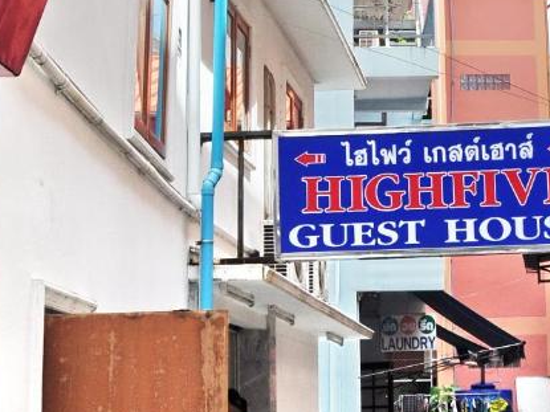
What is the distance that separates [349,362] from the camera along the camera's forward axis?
21.4 m

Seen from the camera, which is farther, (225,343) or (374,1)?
(374,1)

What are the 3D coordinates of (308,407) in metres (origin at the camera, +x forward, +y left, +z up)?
(16.59, -0.40, -2.39)

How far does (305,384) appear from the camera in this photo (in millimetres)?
16507

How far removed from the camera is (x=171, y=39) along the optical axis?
9.95 meters

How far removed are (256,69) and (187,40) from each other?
324cm

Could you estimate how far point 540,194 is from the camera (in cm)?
938

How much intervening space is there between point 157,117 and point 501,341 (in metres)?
17.5

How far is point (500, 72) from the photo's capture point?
118ft

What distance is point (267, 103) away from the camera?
14156 mm

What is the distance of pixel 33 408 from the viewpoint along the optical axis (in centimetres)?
650

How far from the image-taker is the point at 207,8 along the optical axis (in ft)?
36.2

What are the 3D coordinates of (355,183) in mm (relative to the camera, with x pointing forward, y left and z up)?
(9461, -555, 154)

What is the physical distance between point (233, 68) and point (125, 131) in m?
4.22

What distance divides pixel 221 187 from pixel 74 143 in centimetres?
433

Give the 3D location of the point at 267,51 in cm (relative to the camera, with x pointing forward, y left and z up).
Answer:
(1404, 8, 158)

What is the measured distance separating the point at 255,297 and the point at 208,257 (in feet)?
9.48

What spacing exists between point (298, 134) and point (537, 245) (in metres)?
1.81

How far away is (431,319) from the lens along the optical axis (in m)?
25.1
